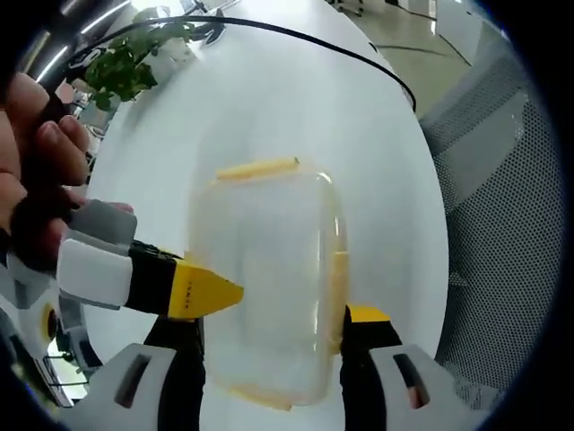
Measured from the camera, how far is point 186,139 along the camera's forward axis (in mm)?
282

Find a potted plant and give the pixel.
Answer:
(120, 67)

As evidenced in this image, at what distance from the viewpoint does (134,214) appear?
0.309 meters

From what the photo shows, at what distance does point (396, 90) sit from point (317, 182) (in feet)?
0.583

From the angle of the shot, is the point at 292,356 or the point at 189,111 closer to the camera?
the point at 292,356

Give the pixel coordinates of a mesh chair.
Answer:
(502, 197)

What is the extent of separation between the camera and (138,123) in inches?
17.01

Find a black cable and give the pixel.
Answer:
(359, 57)

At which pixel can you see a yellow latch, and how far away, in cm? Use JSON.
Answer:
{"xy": [257, 167], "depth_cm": 21.6}

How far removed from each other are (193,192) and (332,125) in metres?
0.203

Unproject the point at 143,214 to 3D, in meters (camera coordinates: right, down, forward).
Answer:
(-0.264, -0.007, 0.293)

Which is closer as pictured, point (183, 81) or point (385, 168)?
point (385, 168)

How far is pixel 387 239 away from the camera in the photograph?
155 millimetres

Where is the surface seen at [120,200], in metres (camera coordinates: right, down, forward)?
(-0.421, -0.045, 0.359)

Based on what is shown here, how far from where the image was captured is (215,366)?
0.609 ft

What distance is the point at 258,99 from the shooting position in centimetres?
24.3

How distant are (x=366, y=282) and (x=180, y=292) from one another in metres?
0.150

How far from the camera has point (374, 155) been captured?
17.3 cm

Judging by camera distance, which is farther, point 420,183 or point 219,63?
point 219,63

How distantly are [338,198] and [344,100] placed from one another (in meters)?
0.132

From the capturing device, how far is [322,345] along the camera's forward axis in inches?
6.05

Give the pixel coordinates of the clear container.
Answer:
(269, 287)
